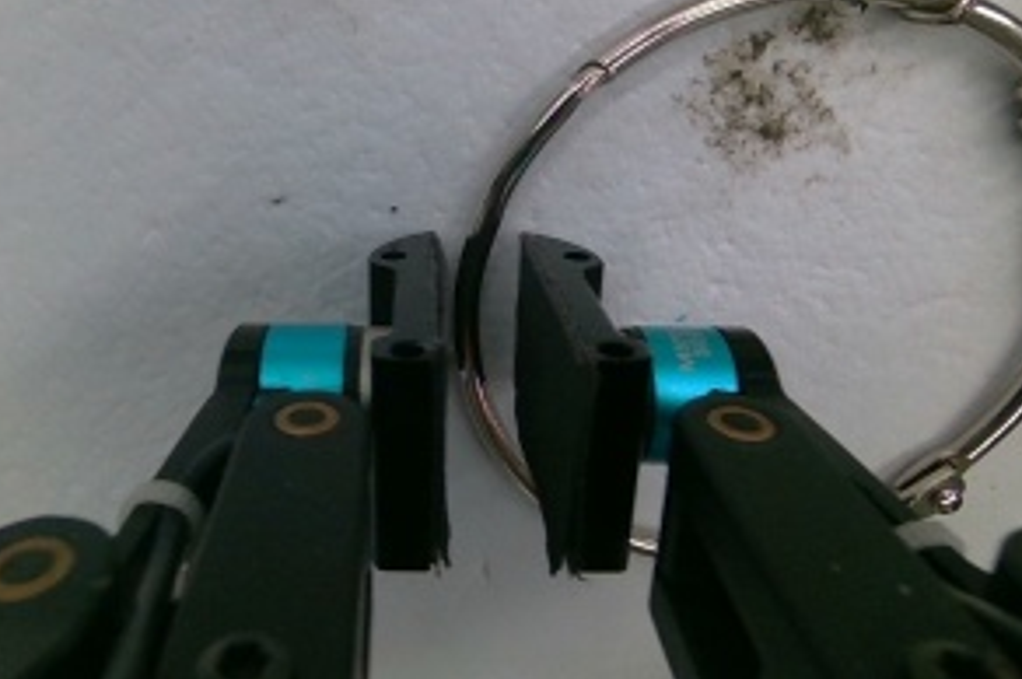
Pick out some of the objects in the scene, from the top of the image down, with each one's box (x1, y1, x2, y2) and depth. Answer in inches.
1. blue plastic object: [640, 326, 738, 462]; 3.4 in
2. blue plastic object: [259, 326, 346, 396]; 3.6 in

